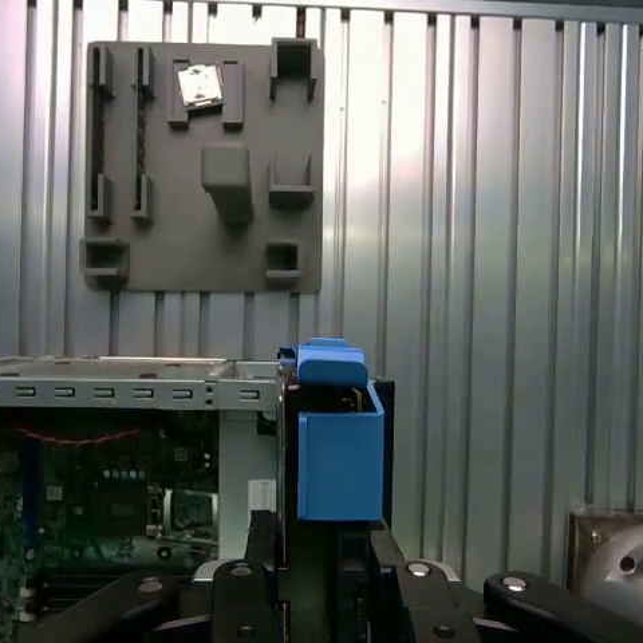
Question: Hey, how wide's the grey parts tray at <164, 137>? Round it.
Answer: 20 cm

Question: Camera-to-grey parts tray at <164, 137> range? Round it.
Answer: 46 cm

